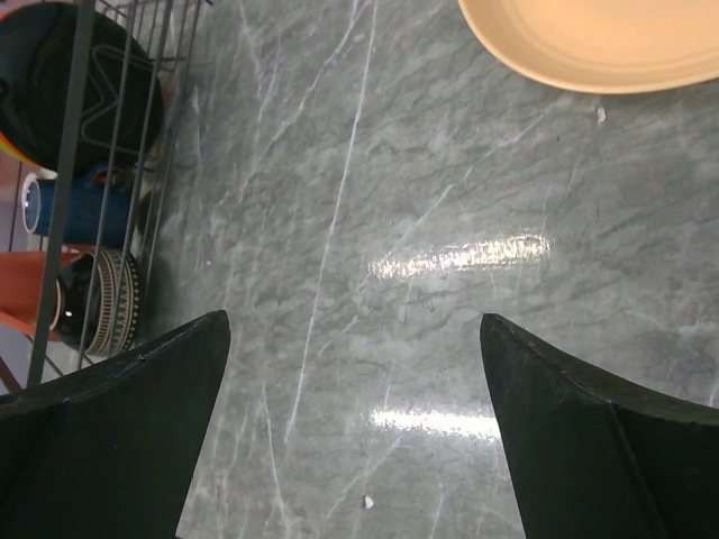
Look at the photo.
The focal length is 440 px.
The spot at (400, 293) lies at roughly 278 millimetres from the camera.
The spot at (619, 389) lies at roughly 83 millimetres from the camera.
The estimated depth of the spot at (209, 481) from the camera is 392 millimetres.
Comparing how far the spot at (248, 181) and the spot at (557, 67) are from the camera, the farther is the spot at (248, 181).
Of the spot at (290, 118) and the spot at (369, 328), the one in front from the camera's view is the spot at (369, 328).
